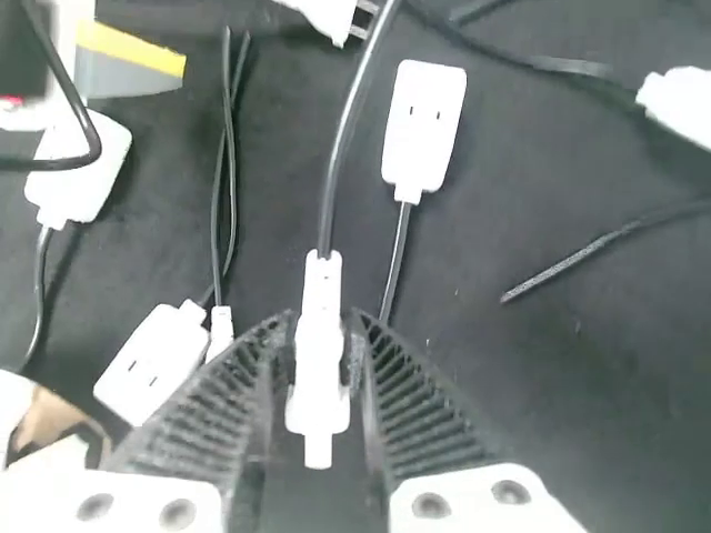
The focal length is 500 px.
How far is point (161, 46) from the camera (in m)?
0.245
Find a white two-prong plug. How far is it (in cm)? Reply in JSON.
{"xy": [319, 372], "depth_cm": 12.3}
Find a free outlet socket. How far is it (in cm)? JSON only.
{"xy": [422, 117], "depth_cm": 21.8}
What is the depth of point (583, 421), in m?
0.231
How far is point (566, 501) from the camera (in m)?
0.231
